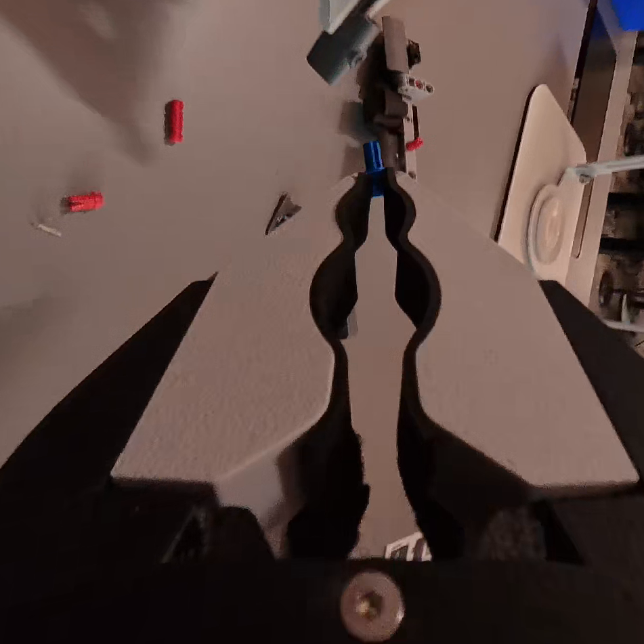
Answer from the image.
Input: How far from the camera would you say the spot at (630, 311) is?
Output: approx. 3.844 m
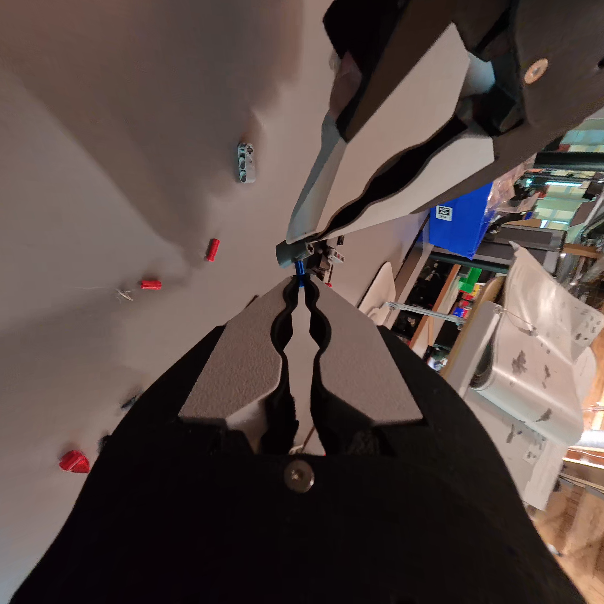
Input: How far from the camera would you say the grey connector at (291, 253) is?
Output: approx. 0.150 m
